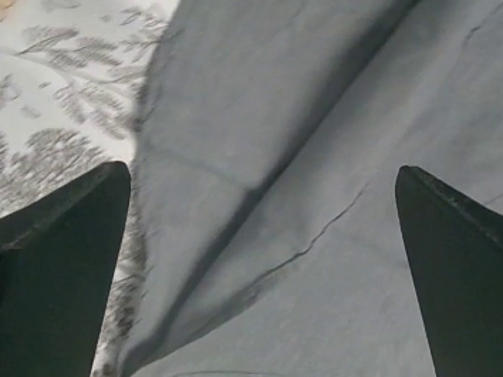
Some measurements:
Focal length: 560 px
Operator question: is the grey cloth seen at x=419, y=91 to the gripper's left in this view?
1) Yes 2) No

2

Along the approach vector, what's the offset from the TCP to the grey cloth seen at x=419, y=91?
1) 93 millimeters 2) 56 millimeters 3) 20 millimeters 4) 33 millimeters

1

